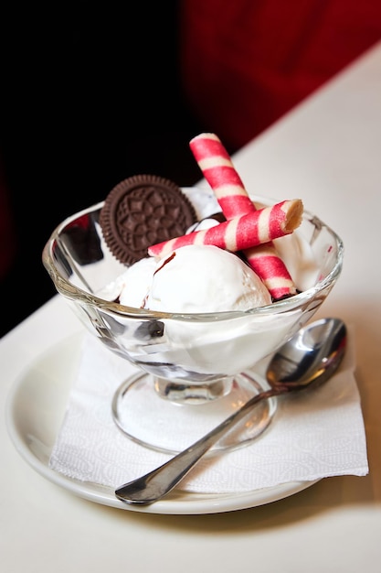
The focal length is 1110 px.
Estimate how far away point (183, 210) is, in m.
0.51
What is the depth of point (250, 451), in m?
0.43
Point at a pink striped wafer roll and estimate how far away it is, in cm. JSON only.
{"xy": [238, 208], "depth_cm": 45.8}
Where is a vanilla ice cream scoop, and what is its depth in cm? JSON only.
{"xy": [205, 282], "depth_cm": 41.5}
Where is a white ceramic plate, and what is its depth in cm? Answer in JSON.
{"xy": [45, 425], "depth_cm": 44.7}
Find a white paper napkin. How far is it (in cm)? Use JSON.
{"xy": [247, 469], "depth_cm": 41.6}
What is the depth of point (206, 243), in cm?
43.9
